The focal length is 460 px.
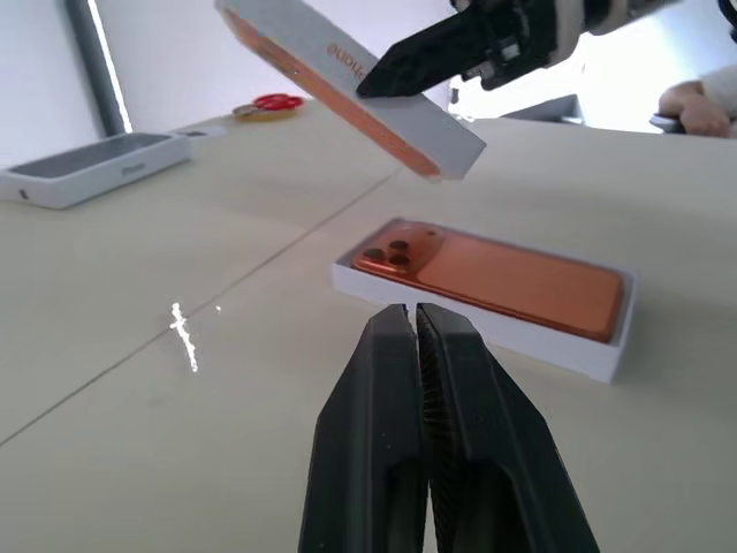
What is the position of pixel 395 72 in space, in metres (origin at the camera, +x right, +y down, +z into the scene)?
(0.014, -0.112, 0.243)

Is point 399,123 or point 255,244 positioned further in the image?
point 255,244

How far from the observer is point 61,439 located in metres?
0.210

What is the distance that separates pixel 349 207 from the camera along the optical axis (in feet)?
1.413

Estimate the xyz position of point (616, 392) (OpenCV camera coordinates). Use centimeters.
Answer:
(12.1, 5.5, 22.1)

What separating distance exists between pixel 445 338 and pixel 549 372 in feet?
0.602

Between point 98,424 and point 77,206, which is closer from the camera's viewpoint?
point 98,424

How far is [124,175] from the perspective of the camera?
0.502 meters

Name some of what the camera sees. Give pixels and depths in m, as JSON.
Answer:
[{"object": "lid", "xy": [344, 82], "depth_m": 0.253}]

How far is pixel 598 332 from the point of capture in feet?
0.759

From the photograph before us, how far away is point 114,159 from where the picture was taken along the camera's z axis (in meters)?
0.493

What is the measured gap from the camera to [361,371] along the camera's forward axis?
0.072 m

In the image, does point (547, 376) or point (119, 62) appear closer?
point (547, 376)

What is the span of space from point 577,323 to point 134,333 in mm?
257

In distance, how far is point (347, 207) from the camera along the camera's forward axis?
1.414 feet

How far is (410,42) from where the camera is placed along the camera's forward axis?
0.780 feet

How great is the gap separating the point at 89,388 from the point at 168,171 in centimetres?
37.4

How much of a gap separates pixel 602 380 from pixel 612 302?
4.9 cm
